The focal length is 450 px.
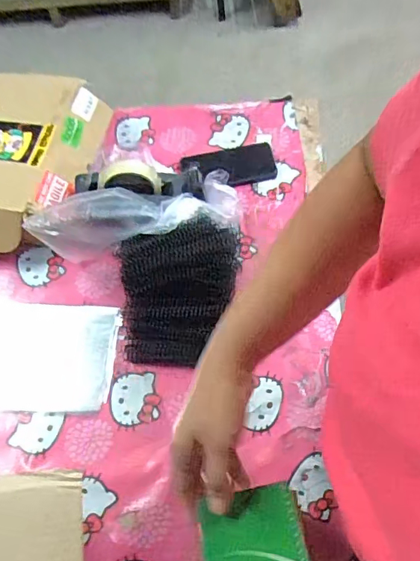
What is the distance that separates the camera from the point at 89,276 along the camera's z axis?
29.76 inches

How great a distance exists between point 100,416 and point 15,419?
0.123m

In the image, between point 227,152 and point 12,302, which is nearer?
point 12,302

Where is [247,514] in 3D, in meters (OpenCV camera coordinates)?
(0.031, 0.197, 0.360)

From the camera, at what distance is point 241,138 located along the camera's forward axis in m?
0.872

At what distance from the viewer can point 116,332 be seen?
70.6cm

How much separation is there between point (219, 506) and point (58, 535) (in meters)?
0.131

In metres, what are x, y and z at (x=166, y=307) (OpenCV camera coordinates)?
(-0.062, 0.042, 0.668)

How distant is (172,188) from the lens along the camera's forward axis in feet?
2.431

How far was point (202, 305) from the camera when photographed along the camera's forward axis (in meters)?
0.671

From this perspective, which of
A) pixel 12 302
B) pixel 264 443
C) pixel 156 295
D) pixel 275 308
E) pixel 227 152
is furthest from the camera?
pixel 227 152

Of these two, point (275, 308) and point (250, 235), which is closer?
point (275, 308)

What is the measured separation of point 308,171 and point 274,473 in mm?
521

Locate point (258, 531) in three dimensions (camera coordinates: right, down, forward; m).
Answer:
(0.040, 0.208, 0.353)

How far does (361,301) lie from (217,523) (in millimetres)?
231

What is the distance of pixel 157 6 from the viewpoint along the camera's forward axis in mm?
2041

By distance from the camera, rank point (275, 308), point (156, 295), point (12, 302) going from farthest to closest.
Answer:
point (12, 302) > point (156, 295) > point (275, 308)

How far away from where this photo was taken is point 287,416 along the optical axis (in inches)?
24.42

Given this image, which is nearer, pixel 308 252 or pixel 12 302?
pixel 308 252

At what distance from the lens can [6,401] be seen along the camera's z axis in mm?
672

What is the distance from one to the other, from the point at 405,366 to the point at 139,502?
0.485 meters

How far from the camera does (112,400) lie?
658 mm

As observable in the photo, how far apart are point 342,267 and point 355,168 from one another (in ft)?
0.277
